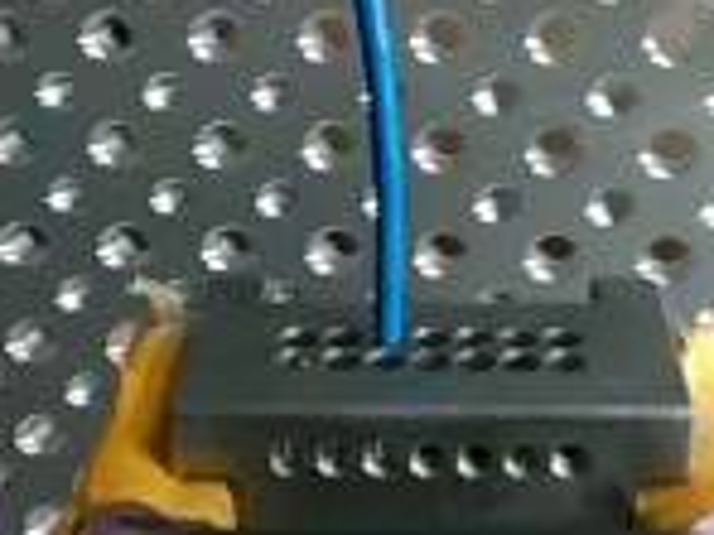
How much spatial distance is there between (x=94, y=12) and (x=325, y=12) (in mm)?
42

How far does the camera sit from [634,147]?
251 millimetres

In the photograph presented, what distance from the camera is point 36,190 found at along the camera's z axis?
10.75 inches

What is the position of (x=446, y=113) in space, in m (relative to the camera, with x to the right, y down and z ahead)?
(0.016, -0.027, 0.255)

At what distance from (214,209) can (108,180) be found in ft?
0.07

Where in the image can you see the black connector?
[417,383]

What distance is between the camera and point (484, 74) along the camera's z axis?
0.25 m

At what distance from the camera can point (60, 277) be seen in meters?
0.28

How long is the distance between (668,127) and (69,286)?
0.382 ft

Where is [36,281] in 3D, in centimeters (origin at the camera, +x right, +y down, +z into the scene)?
(-6.1, 0.3, 28.0)

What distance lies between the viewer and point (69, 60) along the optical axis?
0.26 m

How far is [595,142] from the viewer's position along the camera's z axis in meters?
0.25

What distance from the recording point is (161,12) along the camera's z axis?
0.842 feet

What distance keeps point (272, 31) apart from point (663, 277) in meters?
0.08

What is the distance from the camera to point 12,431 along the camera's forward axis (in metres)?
0.29
